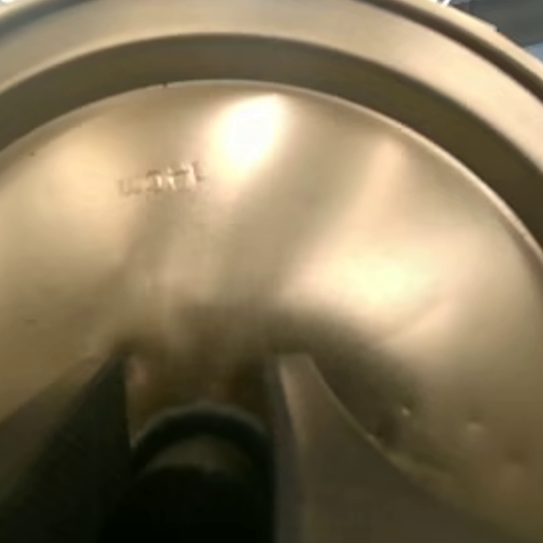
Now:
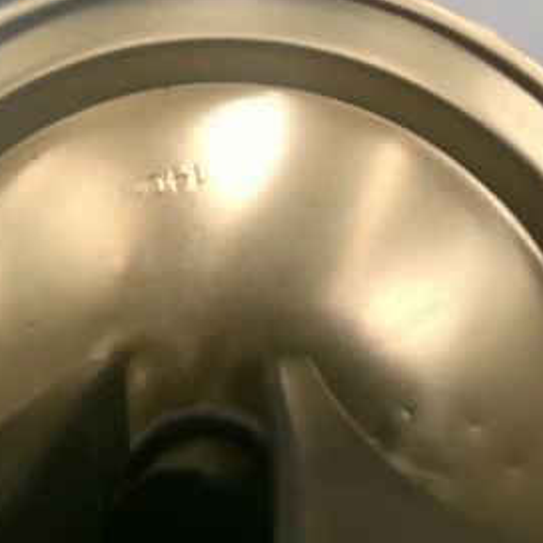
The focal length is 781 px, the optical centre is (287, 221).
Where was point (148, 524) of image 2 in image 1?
moved
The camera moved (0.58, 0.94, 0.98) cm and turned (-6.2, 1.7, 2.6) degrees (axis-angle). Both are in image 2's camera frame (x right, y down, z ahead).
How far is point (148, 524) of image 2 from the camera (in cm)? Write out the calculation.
In image 1: it moved, so can't triangulate
Depth by eye ≈ 11.4 cm
